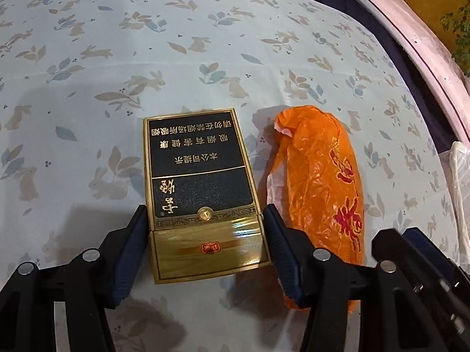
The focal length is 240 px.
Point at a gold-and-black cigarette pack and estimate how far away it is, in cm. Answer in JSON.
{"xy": [203, 193], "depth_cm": 11.5}
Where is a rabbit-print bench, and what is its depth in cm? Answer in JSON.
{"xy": [49, 88], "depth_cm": 15.1}
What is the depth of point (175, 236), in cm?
10.5
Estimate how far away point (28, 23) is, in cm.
18.4
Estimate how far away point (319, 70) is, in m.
0.22
